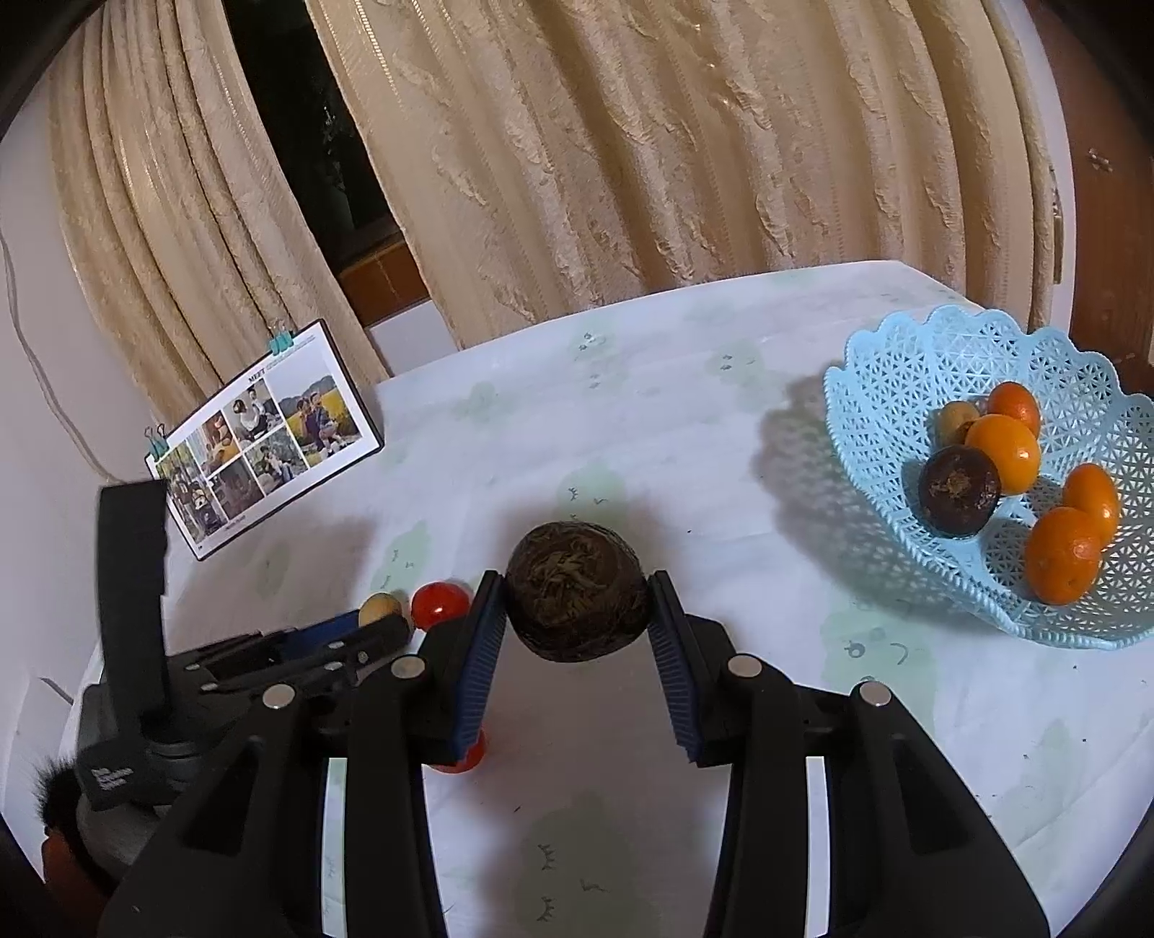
Set the gripper width for the dark brown round fruit at <575, 581>: how wide is it? Roughly is fine.
Answer:
4cm.
Distance, the red tomato at <438, 600> to the light-blue lattice basket at <903, 369>? Roughly is fine.
Answer:
28cm.
How much distance separates the camera from the red tomato at <438, 600>? Roughly is fine.
Answer:
20cm.
I'd like the distance from the camera to the dark brown round fruit at <575, 581>. Roughly is fine.
Answer:
11cm.
